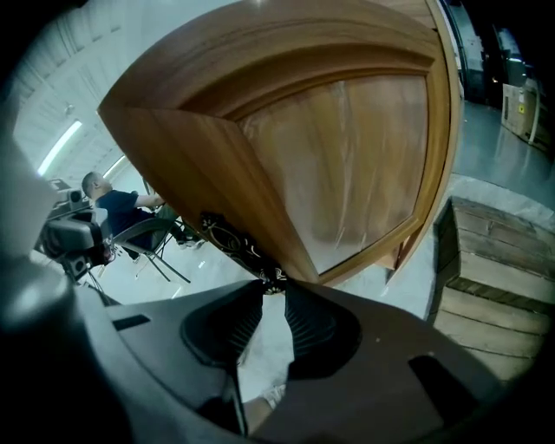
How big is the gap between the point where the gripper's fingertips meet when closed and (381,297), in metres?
0.58

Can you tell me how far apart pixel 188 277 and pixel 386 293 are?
137.7 cm

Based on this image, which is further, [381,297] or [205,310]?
[381,297]

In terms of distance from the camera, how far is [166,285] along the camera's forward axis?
1.03 meters

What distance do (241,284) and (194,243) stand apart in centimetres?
142.5

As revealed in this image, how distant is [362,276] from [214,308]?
62.7 centimetres

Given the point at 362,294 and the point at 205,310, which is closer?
the point at 205,310

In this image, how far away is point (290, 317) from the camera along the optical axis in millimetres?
91

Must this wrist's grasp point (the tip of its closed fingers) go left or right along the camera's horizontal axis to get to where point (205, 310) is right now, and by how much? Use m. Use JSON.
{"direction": "left", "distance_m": 0.027}

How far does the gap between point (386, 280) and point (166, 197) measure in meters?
0.69

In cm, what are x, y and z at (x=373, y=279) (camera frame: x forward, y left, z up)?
(45.5, -40.8, -25.8)

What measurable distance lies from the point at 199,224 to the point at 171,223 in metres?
1.17

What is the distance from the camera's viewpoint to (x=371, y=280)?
0.46 metres

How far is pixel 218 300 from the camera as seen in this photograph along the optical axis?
6.1cm

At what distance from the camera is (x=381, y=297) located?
0.40m

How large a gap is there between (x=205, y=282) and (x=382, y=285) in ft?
3.63

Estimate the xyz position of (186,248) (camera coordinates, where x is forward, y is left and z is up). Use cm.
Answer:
(125.6, 98.7, -32.3)

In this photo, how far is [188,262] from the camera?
3.639 ft

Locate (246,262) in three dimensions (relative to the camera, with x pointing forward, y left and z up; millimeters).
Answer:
(99, 24, -34)

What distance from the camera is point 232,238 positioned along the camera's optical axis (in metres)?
0.09

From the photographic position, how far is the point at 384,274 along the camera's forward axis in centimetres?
44.1

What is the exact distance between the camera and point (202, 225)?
0.08m

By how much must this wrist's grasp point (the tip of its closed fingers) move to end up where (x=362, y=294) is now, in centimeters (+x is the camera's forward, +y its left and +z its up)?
(34.0, -36.0, -26.1)
